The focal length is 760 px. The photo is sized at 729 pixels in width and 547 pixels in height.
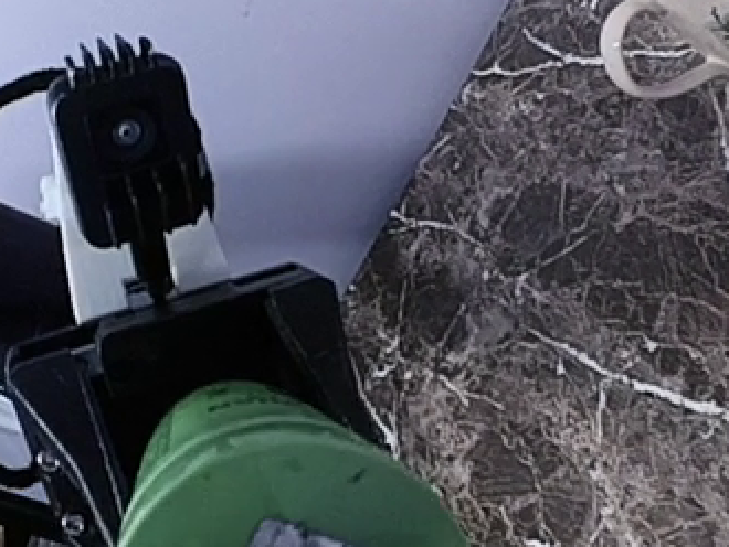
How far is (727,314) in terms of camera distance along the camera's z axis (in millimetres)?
392

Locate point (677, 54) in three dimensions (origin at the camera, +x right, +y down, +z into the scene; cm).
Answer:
(22.6, -15.7, 49.8)

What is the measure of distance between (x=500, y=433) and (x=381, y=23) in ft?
1.415

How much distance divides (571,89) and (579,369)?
0.240 m

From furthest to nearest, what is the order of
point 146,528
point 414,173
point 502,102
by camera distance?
point 414,173 → point 502,102 → point 146,528

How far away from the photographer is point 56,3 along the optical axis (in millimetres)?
614

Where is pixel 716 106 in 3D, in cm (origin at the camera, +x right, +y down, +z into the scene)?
(23.1, -10.9, 45.2)

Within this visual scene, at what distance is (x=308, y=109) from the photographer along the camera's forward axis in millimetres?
732

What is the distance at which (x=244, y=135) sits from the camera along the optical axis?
2.359 feet

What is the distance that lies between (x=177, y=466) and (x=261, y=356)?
0.125m

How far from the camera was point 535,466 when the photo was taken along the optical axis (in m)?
0.465

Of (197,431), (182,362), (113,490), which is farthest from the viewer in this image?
(182,362)

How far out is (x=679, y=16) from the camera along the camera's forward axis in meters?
0.368

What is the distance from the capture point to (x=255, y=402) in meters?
0.138

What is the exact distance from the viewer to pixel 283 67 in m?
0.712

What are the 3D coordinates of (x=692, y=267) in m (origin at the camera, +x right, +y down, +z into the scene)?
(0.196, -0.005, 0.425)

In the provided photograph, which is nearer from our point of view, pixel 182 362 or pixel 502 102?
pixel 182 362

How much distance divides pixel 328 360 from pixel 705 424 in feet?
0.893

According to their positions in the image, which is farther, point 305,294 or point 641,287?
point 641,287

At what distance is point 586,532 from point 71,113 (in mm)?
363

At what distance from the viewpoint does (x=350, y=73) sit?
2.416 feet

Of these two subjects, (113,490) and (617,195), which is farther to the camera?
(617,195)

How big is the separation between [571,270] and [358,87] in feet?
1.088
